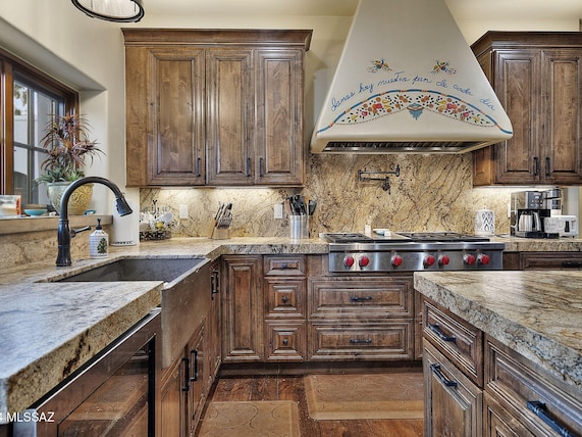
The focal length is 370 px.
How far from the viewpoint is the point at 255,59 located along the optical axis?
2.92 m

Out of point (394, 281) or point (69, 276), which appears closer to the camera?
point (69, 276)

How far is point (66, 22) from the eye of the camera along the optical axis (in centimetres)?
213

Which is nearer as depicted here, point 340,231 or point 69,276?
point 69,276

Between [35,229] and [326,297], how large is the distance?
1.78 m

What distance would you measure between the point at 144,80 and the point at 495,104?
2.65 meters

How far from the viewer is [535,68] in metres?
2.99

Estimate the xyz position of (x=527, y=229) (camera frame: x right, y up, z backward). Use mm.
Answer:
(1911, -87, -3011)

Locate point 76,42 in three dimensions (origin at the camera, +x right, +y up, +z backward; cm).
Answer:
(-129, 106, -225)

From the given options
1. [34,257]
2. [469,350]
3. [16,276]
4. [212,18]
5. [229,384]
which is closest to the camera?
[469,350]

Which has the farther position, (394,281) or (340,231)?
(340,231)

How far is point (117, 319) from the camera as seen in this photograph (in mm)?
834

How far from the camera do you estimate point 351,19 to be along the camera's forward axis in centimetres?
328

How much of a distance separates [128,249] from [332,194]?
174 cm

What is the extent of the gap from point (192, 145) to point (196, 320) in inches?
63.7

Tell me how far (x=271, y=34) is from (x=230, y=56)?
36 cm

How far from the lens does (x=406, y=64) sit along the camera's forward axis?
2.73m

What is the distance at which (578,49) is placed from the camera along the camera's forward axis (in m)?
2.98

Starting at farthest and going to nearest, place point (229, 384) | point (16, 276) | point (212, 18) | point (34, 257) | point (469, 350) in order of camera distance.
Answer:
point (212, 18), point (229, 384), point (34, 257), point (16, 276), point (469, 350)

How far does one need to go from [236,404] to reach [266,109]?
2093mm

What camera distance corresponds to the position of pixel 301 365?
2.70 metres

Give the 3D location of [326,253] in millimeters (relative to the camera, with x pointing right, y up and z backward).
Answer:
(252, -249, -2636)

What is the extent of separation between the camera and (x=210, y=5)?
10.1 feet
